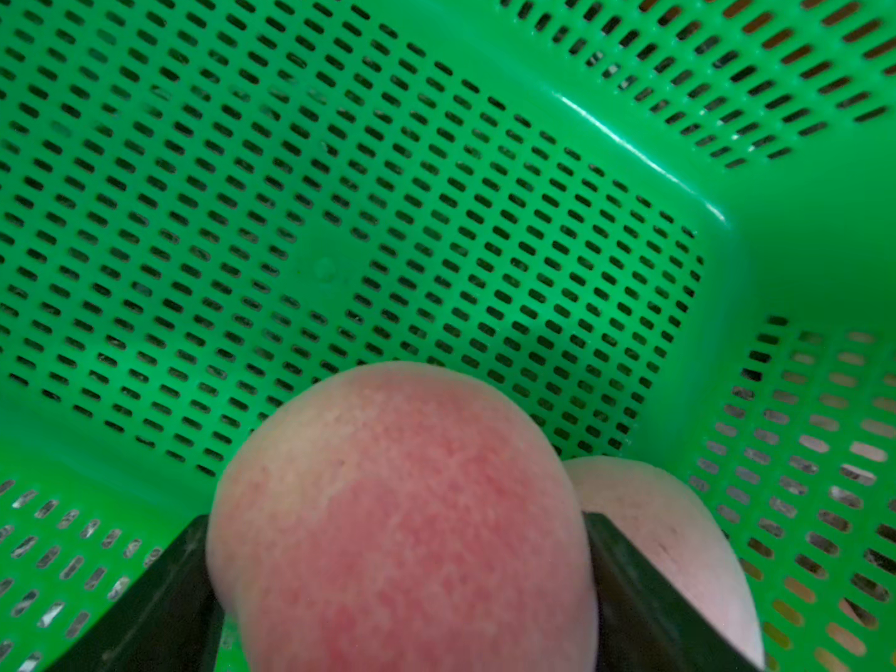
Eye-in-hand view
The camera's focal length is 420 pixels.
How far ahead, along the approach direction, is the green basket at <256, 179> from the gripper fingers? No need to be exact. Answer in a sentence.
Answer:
Depth-wise, along the approach, the green basket at <256, 179> lies in front of the fingers by 9 centimetres.
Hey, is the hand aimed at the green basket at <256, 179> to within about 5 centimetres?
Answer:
No
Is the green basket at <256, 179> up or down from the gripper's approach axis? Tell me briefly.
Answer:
Shift up.
